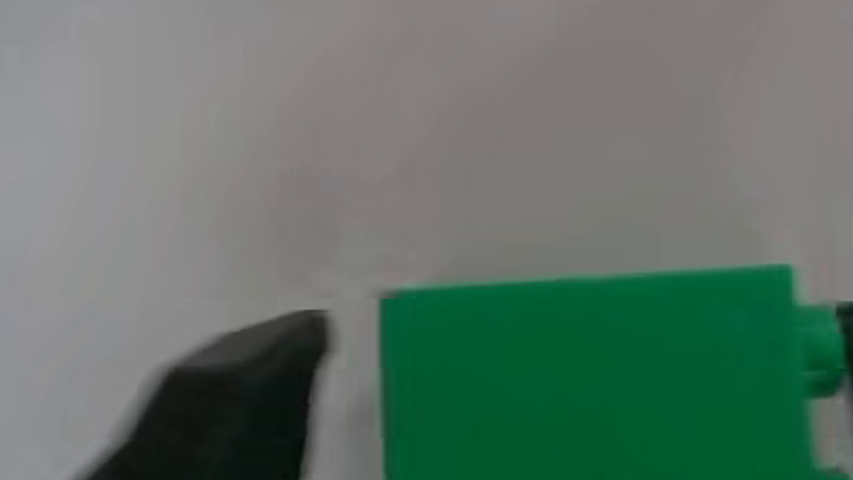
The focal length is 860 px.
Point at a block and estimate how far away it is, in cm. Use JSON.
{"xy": [601, 459], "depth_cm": 7.8}
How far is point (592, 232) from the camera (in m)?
0.11
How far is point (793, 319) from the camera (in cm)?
8.0
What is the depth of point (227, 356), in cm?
8.4
